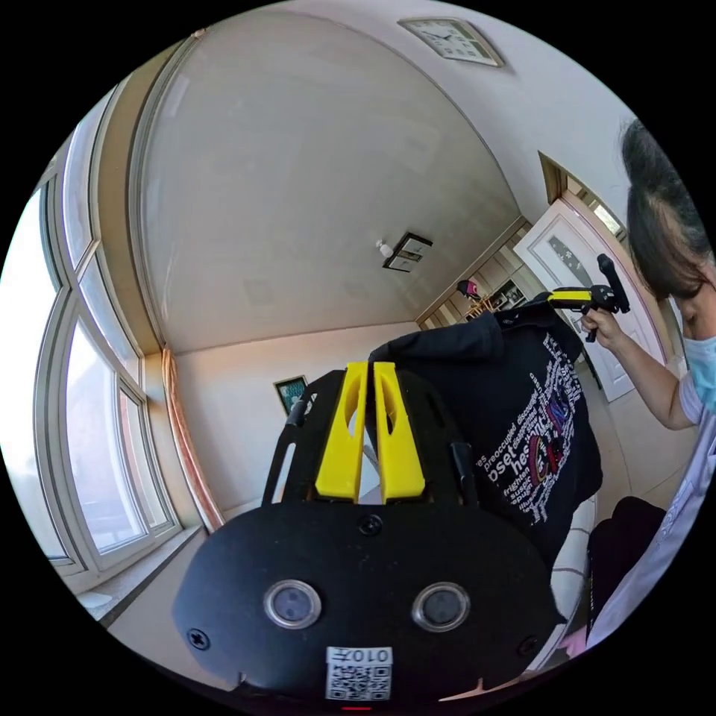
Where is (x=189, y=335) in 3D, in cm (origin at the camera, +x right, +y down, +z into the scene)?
(-227.7, -40.3, 218.3)

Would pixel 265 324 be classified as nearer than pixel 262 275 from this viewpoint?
No

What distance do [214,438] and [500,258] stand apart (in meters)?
5.835

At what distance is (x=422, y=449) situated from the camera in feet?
0.236

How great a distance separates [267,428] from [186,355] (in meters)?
1.607

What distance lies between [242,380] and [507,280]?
16.951ft

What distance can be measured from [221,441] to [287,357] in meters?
1.564

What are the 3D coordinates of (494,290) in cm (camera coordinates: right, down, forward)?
(282.6, -159.9, 375.3)

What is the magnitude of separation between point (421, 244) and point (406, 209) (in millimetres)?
697

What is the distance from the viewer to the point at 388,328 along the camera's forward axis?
4.588 meters

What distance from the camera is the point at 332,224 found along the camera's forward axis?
1909 mm

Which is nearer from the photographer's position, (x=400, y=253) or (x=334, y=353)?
(x=400, y=253)

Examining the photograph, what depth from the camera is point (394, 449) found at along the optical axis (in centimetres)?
7.3

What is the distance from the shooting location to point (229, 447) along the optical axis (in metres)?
2.221

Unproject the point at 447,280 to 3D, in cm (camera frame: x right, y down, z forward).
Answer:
(185.6, -183.2, 407.9)

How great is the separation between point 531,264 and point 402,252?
69.23 inches

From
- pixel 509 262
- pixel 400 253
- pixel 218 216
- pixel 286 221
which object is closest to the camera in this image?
pixel 218 216

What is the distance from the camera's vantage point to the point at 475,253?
3541mm

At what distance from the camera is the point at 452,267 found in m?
3.675

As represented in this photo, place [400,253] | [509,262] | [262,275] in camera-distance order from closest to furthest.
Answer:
[262,275]
[400,253]
[509,262]

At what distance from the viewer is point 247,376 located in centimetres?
272.9

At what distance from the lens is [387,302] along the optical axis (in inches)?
151.83

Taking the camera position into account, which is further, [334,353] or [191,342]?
[334,353]
